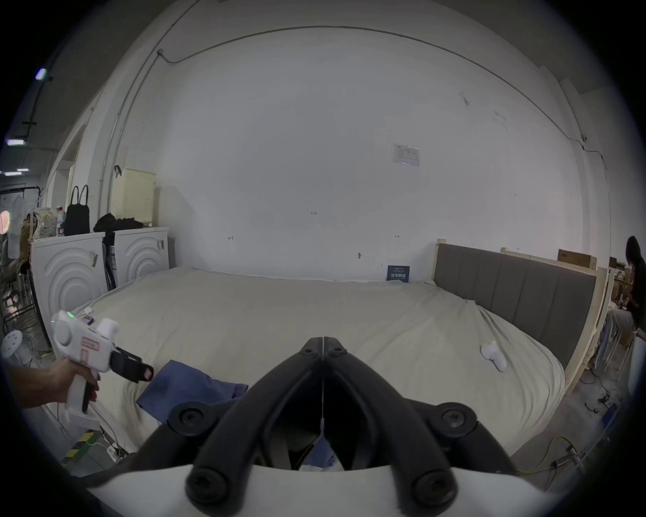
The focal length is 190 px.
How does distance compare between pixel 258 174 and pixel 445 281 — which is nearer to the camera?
pixel 445 281

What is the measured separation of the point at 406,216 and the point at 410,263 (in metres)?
0.357

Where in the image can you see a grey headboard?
(513,289)

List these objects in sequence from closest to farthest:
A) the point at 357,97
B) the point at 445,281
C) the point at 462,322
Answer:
the point at 462,322 < the point at 445,281 < the point at 357,97

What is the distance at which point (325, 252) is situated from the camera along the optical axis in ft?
4.480

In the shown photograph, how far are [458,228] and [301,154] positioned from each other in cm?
137.1

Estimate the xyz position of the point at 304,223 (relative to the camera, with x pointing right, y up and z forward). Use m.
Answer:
(-0.130, 0.252, 1.341)

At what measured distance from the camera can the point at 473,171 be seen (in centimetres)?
122.0

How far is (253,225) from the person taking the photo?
4.443 feet

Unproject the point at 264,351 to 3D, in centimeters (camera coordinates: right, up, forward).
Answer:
(-16.9, -26.7, 49.5)

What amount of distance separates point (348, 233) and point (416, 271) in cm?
60.7

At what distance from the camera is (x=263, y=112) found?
47.94 inches

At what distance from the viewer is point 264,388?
0.061 m

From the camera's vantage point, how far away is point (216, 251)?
4.577 feet

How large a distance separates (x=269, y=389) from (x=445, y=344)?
668mm

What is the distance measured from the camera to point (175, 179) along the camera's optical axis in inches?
52.16

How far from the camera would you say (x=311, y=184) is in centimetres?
130.1
